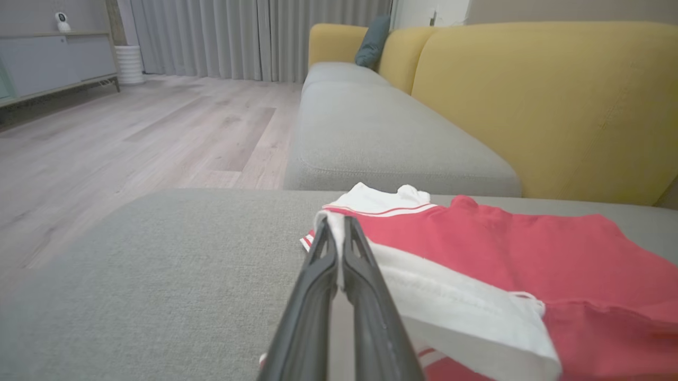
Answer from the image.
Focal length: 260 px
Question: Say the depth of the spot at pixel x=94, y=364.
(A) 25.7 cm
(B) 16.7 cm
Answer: (B)

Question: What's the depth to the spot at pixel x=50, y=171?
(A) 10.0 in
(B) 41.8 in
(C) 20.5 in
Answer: (B)

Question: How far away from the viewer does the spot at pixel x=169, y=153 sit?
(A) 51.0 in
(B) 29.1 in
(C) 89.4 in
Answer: (A)

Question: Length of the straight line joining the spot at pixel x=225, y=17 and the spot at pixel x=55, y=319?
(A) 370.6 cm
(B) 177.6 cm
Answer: (A)

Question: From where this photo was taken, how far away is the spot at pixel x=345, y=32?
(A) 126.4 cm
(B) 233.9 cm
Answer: (B)

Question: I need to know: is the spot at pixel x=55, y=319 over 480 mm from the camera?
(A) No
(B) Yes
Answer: (A)

